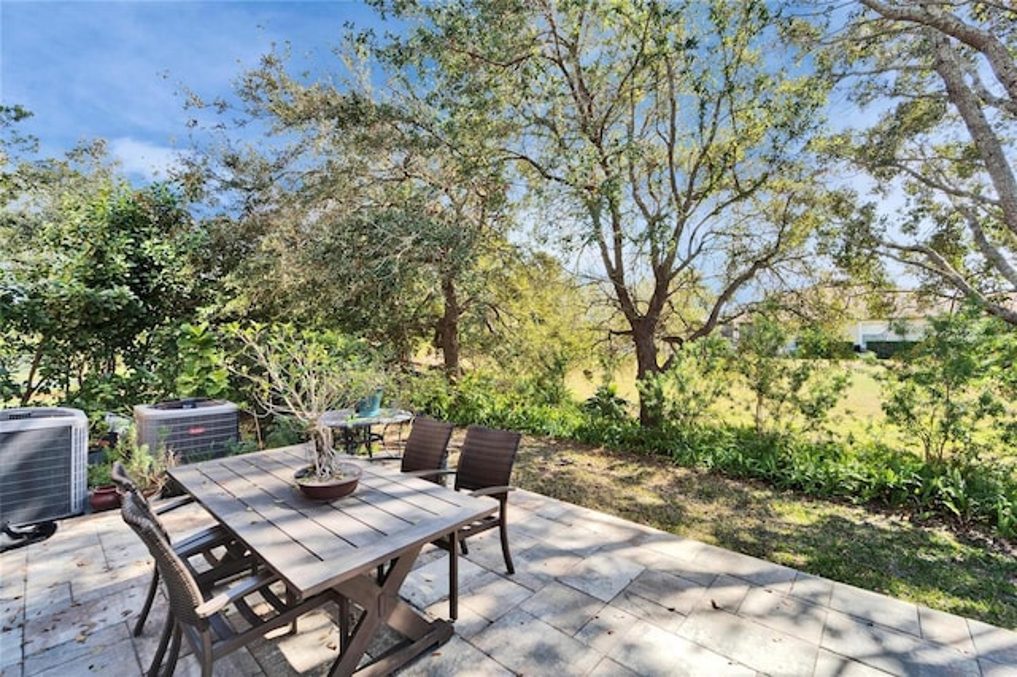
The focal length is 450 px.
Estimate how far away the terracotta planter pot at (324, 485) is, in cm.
217.4
